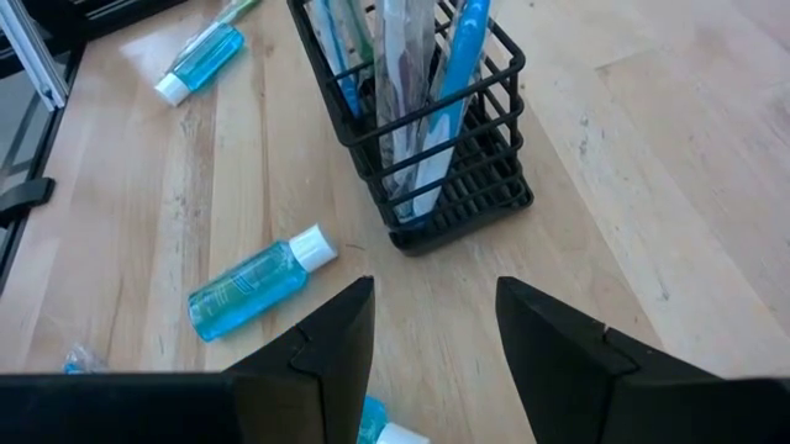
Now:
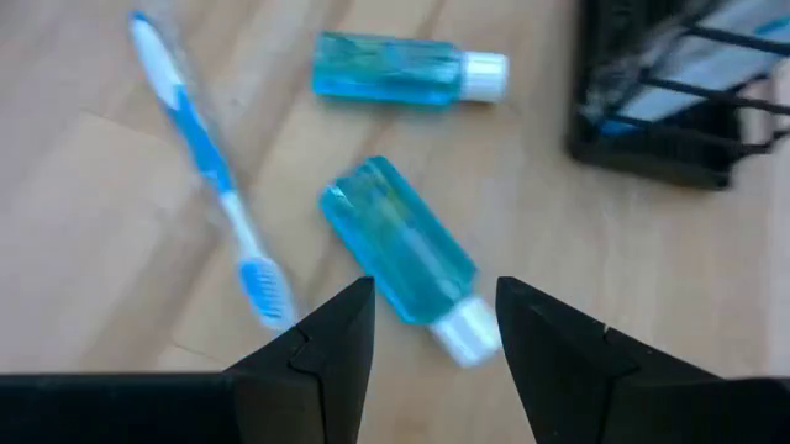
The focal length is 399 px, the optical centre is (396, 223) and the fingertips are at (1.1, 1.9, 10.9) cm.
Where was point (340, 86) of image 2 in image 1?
[225, 323]
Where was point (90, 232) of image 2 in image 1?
out of view
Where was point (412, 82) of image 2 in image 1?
[271, 284]
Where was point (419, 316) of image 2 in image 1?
out of view
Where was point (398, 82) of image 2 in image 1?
[263, 290]
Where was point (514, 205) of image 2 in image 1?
[392, 323]
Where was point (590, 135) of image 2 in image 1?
[407, 240]
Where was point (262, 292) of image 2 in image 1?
out of view
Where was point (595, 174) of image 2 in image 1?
[438, 256]
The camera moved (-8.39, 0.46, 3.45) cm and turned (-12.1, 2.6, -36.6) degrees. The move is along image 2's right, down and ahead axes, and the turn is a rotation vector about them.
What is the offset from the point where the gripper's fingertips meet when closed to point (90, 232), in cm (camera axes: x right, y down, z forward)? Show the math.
In image 1: out of view, so can't triangulate
Estimated depth ~ 17.1 cm
Right of the camera ~ -13.3 cm
Down from the camera ~ 0.4 cm
Offset = (right, down, depth) - fingertips = (-13.3, 0.4, 17.1) - (1.1, 1.9, 10.9) = (-14.4, -1.5, 6.2) cm
Between the fingers? no
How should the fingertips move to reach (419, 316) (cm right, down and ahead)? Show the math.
In image 1: out of view, so can't triangulate
Estimated depth ~ 15.1 cm
Right of the camera = (x - centre x) * depth / focal length = (419 - 396) * 15.1 / 399 = 0.9 cm
Down from the camera = (y - centre y) * depth / focal length = (316 - 223) * 15.1 / 399 = 3.5 cm
Offset = (right, down, depth) - fingertips = (0.9, 3.5, 15.1) - (1.1, 1.9, 10.9) = (-0.2, 1.6, 4.2) cm
Between the fingers? no
